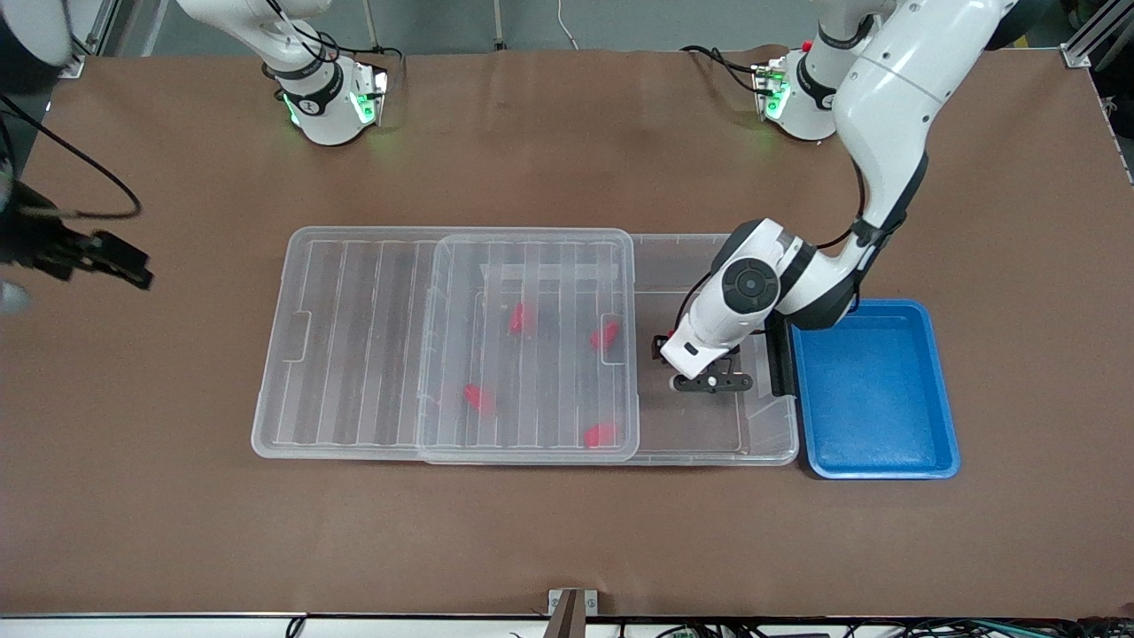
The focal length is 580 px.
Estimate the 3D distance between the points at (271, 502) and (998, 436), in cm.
130.6
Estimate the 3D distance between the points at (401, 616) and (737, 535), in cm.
57.9
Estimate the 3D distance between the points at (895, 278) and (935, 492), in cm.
41.3
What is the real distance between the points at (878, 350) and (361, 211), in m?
1.083
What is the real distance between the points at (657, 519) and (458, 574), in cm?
35.2
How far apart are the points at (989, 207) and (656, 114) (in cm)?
72.7
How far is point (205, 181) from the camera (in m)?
1.275
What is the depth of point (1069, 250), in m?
1.184
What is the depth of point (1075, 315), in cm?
113.6
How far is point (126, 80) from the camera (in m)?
1.363
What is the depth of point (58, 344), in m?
1.138
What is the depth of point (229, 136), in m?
1.317
